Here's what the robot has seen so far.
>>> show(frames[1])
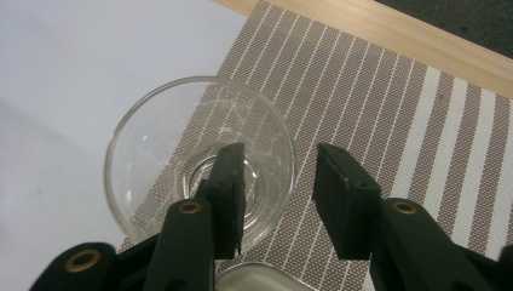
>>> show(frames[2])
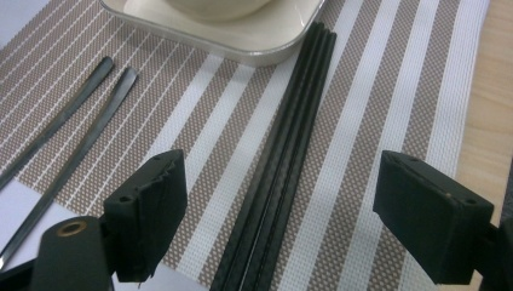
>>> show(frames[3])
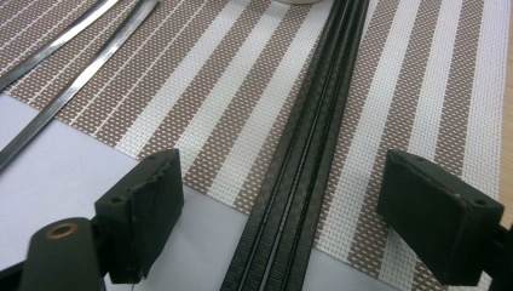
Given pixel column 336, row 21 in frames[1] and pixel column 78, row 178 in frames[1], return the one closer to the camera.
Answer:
pixel column 78, row 178 in frames[1]
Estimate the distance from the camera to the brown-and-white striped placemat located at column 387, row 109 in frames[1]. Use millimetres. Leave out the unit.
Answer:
199
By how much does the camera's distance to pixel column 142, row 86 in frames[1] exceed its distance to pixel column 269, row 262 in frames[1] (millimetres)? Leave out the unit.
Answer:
35
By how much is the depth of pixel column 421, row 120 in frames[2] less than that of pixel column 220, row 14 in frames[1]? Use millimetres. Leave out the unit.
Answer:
82
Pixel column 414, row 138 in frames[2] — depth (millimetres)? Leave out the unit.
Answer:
136
